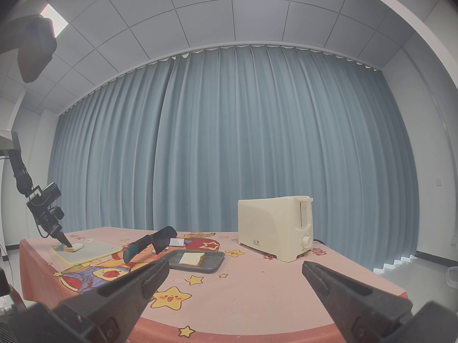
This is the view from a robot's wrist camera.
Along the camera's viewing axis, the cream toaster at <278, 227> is 13.5 inches out.
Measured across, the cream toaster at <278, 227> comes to 5.9 inches.
